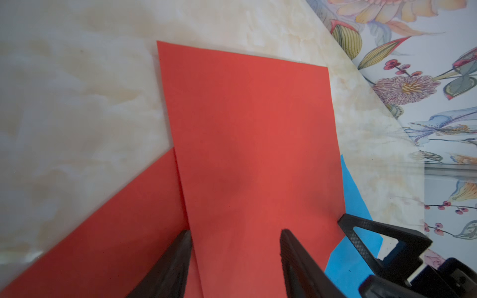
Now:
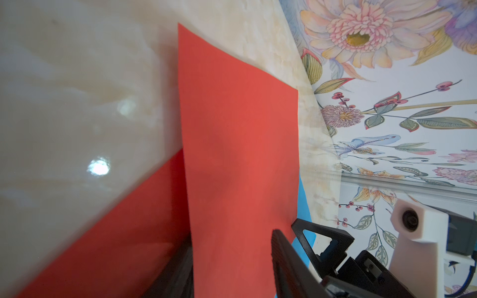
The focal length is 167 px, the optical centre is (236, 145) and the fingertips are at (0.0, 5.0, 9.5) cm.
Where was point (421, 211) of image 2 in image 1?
out of view
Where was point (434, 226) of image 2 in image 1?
out of view
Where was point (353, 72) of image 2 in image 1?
[406, 29]
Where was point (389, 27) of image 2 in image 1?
out of view
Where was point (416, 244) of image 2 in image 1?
out of view
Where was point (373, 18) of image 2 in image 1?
out of view
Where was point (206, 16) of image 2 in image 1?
[203, 17]
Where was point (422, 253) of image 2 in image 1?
out of view
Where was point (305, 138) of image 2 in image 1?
[360, 125]
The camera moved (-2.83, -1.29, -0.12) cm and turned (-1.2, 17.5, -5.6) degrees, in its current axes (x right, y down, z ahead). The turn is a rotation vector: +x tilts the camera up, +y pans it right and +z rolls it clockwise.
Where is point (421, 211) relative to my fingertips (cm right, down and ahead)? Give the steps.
Same point in image 1: out of view, so can't triangulate
Estimated depth ≈ 14.5 cm
Right of the camera ≈ 16.1 cm
Down from the camera ≈ 5.4 cm
Offset = (right, down, depth) − fingertips = (16.1, 5.4, 14.5) − (0.0, 5.0, 9.5) = (16.1, 0.4, 5.0) cm
Between the fingers? no
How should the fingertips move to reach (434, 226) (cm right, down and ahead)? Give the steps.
Same point in image 1: out of view, so can't triangulate
Estimated depth ≈ 13.9 cm
Right of the camera ≈ 16.5 cm
Down from the camera ≈ 6.3 cm
Offset = (right, down, depth) − fingertips = (16.5, 6.3, 13.9) − (0.0, 5.0, 9.5) = (16.5, 1.3, 4.4) cm
Between the fingers? no
